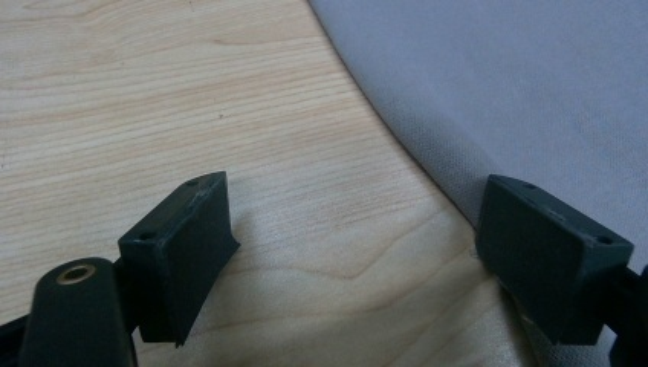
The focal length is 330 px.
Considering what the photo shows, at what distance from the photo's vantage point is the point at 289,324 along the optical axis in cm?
9.2

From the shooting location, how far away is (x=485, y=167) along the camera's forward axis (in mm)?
98

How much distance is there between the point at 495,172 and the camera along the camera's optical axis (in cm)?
9.8

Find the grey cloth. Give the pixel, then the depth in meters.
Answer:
(495, 84), 0.124 meters

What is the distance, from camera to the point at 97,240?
0.103 meters

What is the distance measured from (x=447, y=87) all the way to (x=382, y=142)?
0.032m

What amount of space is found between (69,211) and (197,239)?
66 mm

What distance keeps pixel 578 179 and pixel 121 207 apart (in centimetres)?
14.5

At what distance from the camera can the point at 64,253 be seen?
101mm

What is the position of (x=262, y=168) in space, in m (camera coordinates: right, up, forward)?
(-0.021, 0.005, 0.114)

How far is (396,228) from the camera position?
104 millimetres

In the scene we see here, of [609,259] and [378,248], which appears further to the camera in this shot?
[378,248]

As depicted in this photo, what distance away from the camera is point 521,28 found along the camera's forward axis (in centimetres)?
14.5

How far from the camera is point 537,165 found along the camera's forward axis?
0.103 metres

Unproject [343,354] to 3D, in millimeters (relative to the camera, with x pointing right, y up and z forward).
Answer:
(5, -46, 89)

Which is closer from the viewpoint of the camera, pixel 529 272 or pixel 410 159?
pixel 529 272

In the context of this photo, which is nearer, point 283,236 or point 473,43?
point 283,236

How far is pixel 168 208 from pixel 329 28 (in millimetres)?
109
